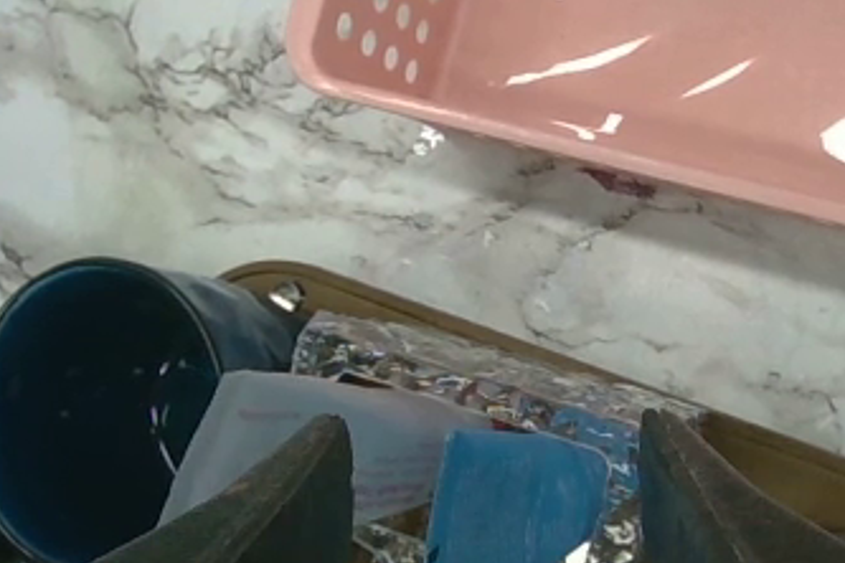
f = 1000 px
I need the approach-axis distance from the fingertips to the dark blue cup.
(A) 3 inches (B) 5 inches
(B) 5 inches
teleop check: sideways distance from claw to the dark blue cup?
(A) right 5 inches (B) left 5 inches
(B) left 5 inches
